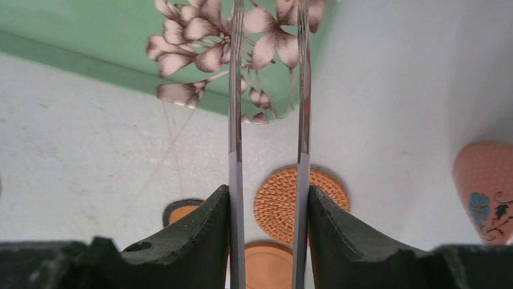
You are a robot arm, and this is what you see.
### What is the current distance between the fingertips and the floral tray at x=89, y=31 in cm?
Roughly 20.7 cm

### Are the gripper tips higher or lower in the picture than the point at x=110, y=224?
Higher

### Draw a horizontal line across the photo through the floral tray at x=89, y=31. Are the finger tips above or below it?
Below

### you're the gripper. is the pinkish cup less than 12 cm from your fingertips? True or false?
False

